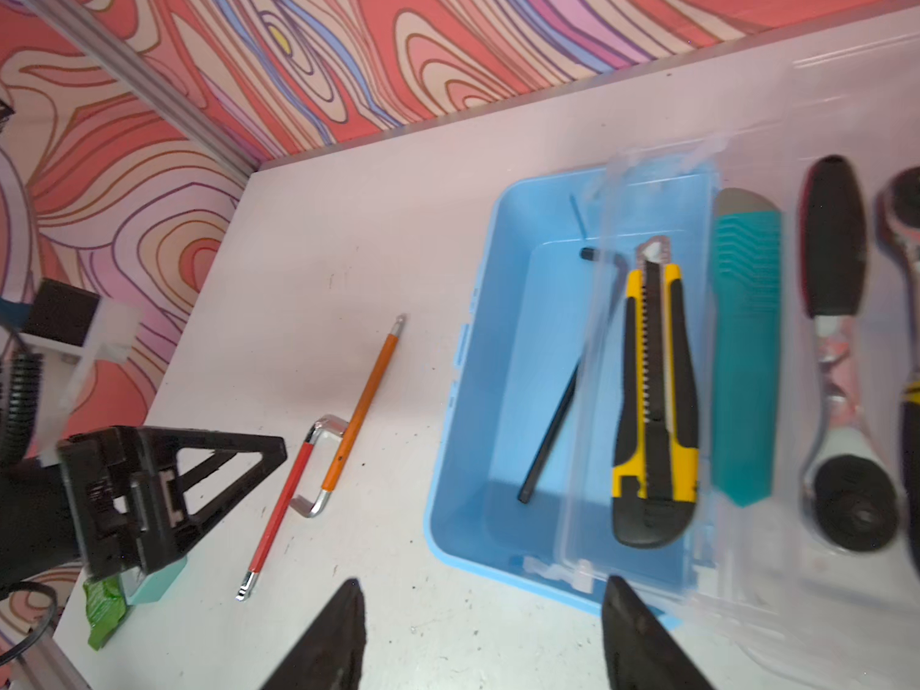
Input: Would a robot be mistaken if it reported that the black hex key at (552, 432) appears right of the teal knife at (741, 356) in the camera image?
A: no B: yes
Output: B
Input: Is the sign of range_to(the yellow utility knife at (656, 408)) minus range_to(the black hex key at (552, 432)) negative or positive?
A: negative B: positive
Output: A
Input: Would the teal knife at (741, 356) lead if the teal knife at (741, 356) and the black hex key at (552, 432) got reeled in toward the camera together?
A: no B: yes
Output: B
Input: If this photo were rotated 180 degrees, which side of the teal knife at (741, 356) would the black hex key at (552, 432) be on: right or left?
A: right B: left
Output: A
